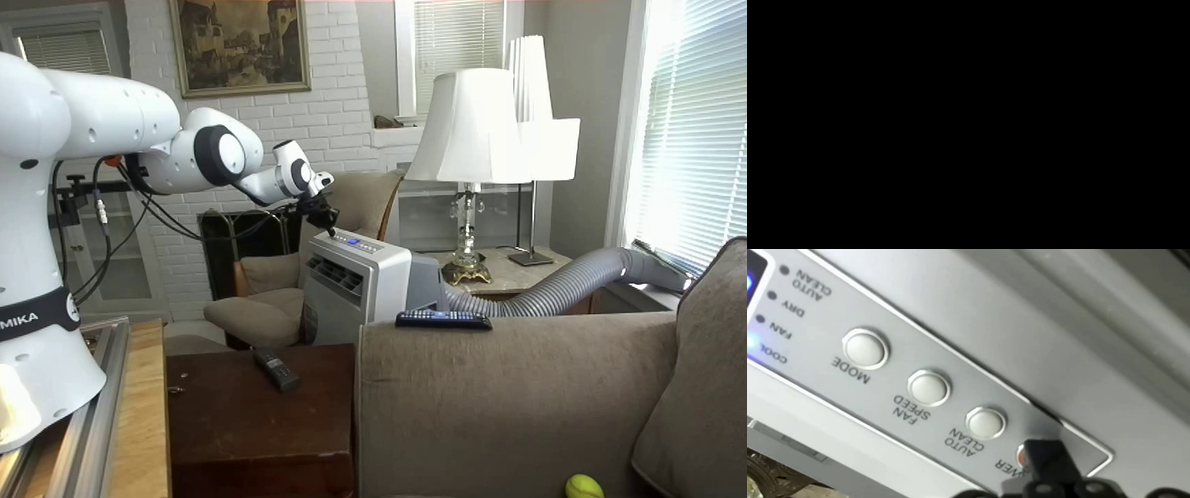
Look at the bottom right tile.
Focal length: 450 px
**What's the minimum gripper opening that fits around the round white auto clean button @ <986, 423>?**
0.6 in.

**the mode button @ <865, 348> how wide**
0.6 in.

**I need the width of the fan speed button @ <928, 389>.**
0.6 in.

**Let me know the depth of the round white auto clean button @ <986, 423>.**
6.8 in.

